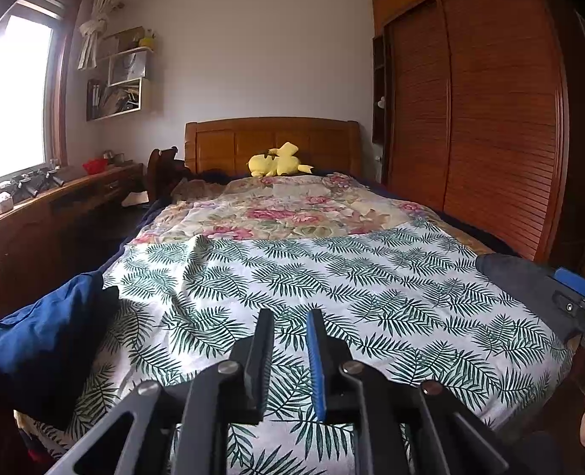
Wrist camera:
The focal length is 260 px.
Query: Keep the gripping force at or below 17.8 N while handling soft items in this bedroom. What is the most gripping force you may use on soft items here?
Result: 17.8 N
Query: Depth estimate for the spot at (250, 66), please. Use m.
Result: 1.85 metres
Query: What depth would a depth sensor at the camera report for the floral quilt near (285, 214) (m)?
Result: 1.28 metres
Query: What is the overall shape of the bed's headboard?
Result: Roughly rectangular
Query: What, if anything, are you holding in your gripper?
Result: Nothing
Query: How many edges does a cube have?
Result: A cube has 12 edges.
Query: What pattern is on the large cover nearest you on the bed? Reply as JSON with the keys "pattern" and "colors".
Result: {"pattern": "leaves", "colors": ["black", "white"]}
